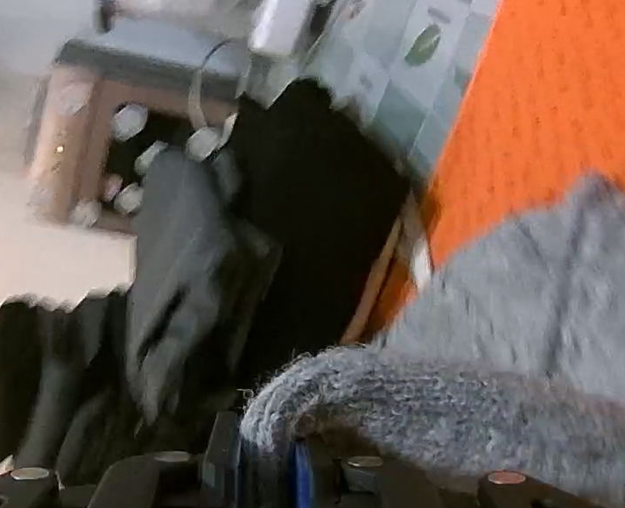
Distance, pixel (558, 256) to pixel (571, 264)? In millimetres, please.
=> 10 mm
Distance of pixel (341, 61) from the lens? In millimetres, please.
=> 759 mm
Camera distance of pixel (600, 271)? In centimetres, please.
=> 27.2 cm
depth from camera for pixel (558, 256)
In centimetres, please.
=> 29.6 cm
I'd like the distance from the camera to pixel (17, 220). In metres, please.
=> 1.258 m
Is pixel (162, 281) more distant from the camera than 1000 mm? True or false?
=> false
